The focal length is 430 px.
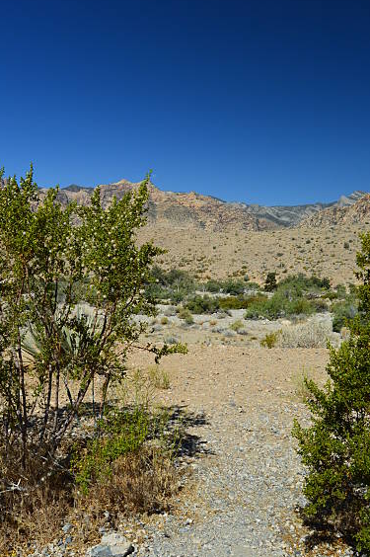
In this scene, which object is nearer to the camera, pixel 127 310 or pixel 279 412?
pixel 127 310

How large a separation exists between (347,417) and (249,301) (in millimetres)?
21555

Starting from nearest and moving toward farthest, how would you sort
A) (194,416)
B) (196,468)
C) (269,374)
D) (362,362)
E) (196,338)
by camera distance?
1. (362,362)
2. (196,468)
3. (194,416)
4. (269,374)
5. (196,338)

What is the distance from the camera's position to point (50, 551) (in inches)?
154

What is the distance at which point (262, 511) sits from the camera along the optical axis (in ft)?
15.0

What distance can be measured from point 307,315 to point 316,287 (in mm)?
11567

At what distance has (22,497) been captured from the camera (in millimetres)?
4156

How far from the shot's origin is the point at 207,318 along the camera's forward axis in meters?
21.0

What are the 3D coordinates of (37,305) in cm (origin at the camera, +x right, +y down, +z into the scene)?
(-149, 27, 430)

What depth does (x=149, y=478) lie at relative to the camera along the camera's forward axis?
186 inches

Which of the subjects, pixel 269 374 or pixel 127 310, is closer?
pixel 127 310

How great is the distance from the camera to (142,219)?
182 inches

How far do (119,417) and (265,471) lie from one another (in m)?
2.08

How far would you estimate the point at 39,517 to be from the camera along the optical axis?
4106 mm

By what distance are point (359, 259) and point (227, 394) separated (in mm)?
5134

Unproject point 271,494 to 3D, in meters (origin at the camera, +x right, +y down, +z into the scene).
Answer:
(1.00, 2.49, 4.91)

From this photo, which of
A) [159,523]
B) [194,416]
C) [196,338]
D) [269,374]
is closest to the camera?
[159,523]

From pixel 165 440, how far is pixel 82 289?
105 inches

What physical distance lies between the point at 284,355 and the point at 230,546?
7925 mm

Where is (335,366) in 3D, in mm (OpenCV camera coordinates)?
(1372, 803, 3889)

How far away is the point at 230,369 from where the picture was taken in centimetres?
992

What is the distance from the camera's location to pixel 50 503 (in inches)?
172

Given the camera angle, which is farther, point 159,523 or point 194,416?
point 194,416
